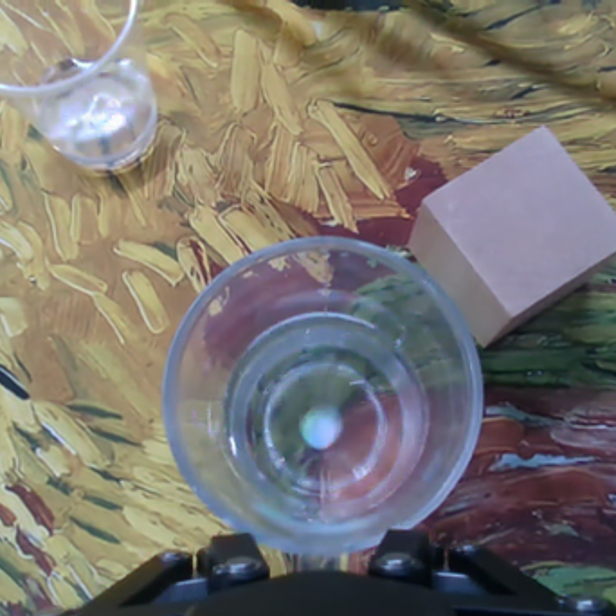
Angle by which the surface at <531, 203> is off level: 1°
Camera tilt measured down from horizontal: 75°
